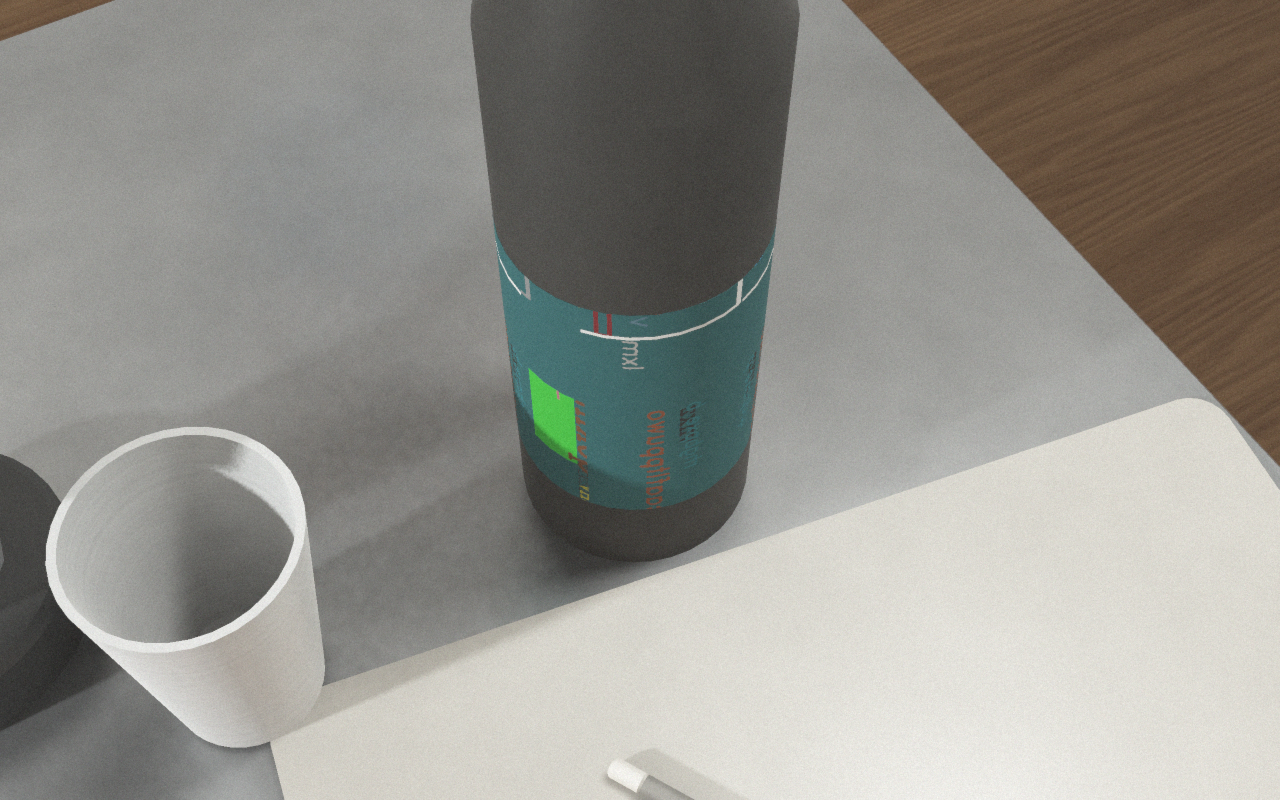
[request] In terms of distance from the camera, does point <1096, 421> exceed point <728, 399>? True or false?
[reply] True.
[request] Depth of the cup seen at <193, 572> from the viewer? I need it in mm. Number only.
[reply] 539
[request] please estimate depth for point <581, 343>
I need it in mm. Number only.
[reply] 471
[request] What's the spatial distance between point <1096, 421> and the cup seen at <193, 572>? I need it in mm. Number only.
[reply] 351
